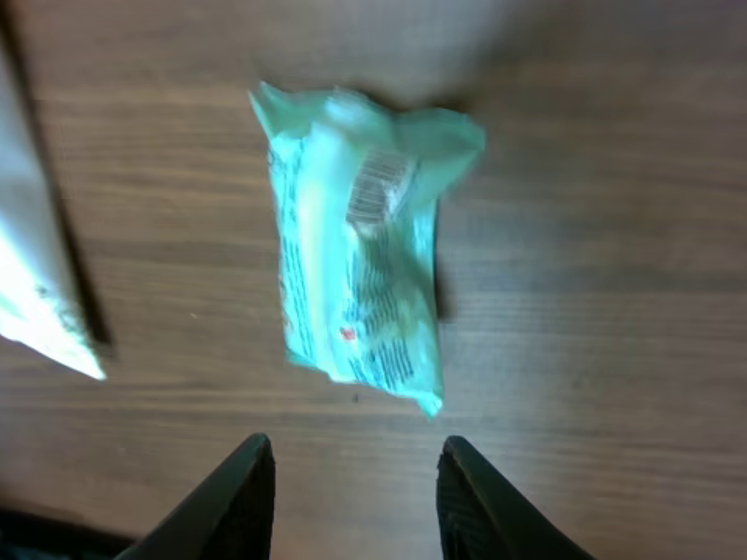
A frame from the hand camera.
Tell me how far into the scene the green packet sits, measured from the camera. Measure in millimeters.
roughly 166 mm
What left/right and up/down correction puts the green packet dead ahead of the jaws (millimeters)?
right 4 mm, up 37 mm
